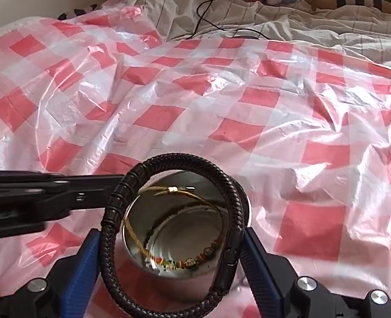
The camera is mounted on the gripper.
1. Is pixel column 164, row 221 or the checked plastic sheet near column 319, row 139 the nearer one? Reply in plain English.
Of pixel column 164, row 221 and the checked plastic sheet near column 319, row 139, the lower depth value goes to pixel column 164, row 221.
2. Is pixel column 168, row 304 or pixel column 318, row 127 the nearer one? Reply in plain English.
Of pixel column 168, row 304 and pixel column 318, row 127, the lower depth value goes to pixel column 168, row 304.
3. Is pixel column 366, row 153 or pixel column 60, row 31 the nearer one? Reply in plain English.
Of pixel column 366, row 153 and pixel column 60, row 31, the lower depth value goes to pixel column 366, row 153.
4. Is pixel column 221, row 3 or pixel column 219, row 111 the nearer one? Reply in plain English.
Of pixel column 221, row 3 and pixel column 219, row 111, the lower depth value goes to pixel column 219, row 111.
